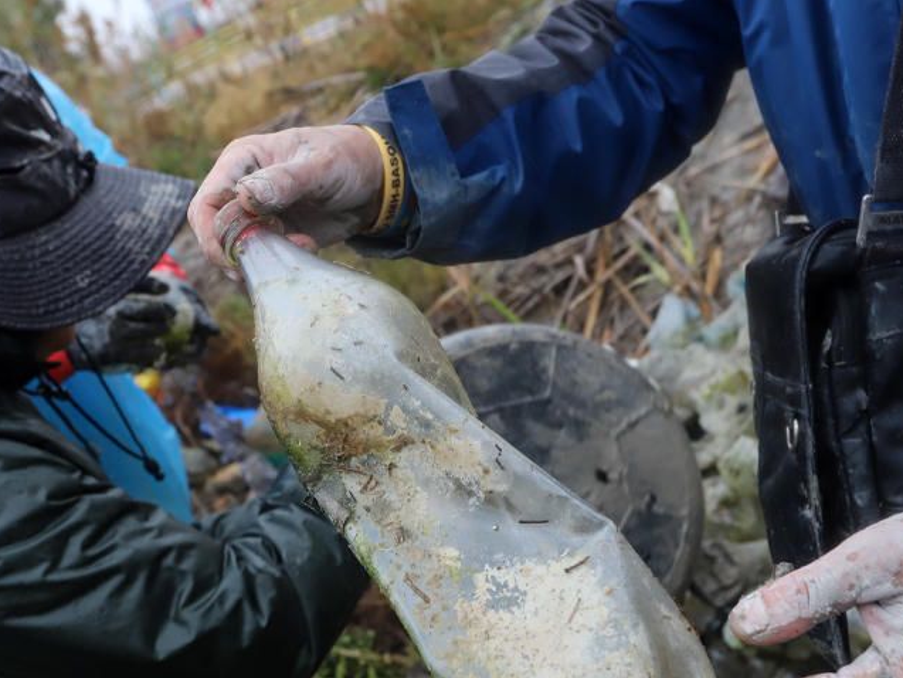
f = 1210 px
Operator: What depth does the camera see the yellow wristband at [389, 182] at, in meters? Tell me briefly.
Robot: 0.665 metres.
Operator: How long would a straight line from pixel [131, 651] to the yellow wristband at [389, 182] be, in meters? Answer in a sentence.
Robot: I get 0.322 metres.
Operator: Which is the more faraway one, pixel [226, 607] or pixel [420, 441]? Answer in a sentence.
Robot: Pixel [226, 607] is farther.
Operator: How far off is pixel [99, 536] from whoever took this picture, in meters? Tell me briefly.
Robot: Maybe 0.749 metres.
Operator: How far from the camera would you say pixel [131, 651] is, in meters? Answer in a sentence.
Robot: I'd estimate 0.736 metres.
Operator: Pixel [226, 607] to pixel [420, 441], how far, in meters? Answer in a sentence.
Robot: I'd say 0.275 metres.
